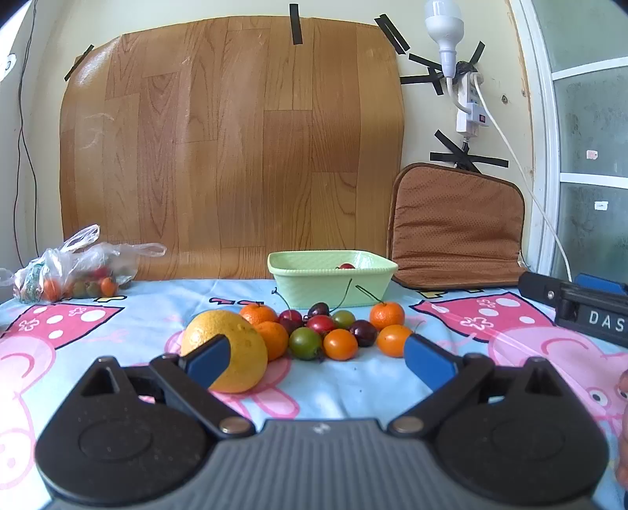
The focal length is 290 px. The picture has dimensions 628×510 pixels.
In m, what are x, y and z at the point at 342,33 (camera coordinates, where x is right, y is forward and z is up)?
(0.043, 0.461, 0.491)

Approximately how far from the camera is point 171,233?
532mm

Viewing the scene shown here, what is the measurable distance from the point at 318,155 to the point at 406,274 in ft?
0.916

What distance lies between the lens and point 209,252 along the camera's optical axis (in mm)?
551

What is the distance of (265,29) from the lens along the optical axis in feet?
1.429

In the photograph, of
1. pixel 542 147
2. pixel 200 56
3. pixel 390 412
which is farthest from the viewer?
pixel 542 147

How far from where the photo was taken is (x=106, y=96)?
1.352 ft

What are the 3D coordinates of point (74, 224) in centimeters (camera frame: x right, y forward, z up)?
(-56.7, 48.6, 10.4)

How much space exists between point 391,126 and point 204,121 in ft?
1.182

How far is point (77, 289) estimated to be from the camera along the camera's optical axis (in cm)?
36.3

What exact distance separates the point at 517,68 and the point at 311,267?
0.791 m

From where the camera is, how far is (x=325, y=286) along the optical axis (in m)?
0.364

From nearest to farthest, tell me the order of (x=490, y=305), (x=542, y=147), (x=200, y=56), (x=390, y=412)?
1. (x=390, y=412)
2. (x=490, y=305)
3. (x=200, y=56)
4. (x=542, y=147)

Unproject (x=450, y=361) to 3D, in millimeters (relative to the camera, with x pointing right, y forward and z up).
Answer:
(47, 96, -33)

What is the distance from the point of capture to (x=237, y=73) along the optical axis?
45.5 cm

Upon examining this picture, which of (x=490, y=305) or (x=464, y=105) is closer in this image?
(x=490, y=305)

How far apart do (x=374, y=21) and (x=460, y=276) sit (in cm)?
58.6

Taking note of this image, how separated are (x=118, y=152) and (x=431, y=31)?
2.192ft

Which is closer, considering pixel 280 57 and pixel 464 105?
pixel 280 57

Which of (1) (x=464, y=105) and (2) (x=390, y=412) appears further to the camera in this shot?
(1) (x=464, y=105)

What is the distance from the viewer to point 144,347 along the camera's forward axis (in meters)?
0.253

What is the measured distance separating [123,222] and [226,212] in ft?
0.781

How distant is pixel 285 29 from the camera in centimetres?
44.2
